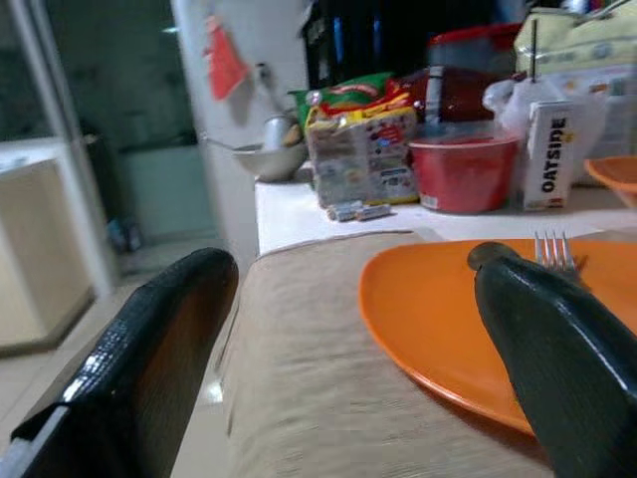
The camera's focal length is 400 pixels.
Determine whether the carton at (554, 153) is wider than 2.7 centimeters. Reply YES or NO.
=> YES
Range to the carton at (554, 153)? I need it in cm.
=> It's roughly 43 centimeters from the lens.
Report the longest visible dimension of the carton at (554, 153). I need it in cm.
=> around 11 centimeters
